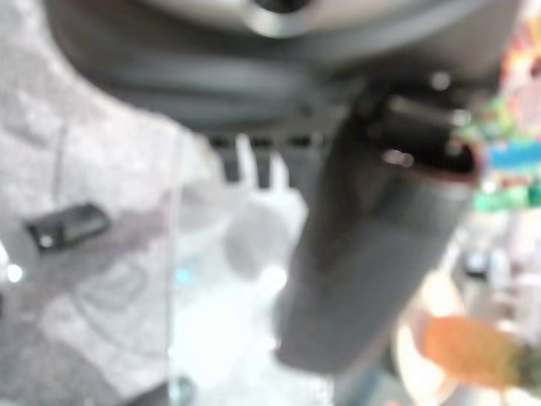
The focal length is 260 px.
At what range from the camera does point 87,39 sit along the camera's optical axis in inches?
1.81

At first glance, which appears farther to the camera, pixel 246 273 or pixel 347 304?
pixel 246 273

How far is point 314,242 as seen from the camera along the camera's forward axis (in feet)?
0.219

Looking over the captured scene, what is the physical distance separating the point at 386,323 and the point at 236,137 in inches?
2.98

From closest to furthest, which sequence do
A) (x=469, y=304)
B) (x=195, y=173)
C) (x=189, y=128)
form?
1. (x=189, y=128)
2. (x=195, y=173)
3. (x=469, y=304)

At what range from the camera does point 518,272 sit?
680 mm

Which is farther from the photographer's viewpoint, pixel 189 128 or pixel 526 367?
pixel 526 367

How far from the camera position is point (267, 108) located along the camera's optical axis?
0.203ft

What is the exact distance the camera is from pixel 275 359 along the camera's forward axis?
3.85 inches

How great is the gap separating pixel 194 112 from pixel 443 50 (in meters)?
0.054

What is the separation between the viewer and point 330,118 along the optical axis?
0.065 m

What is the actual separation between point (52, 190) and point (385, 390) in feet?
1.917

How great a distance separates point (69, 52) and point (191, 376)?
294 millimetres

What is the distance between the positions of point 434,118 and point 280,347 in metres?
0.084

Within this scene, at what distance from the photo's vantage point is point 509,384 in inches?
12.79

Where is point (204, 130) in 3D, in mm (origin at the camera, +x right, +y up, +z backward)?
(-25, 26, -80)

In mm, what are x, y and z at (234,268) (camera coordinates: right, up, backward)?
(-59, -68, -312)

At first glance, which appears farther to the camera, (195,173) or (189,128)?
(195,173)

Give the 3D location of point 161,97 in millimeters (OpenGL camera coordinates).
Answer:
(-27, 26, -57)

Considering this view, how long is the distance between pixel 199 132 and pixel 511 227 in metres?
0.840

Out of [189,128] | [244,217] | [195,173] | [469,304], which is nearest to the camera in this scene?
[189,128]

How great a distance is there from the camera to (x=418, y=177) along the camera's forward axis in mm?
46

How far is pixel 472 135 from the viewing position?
50.5 cm
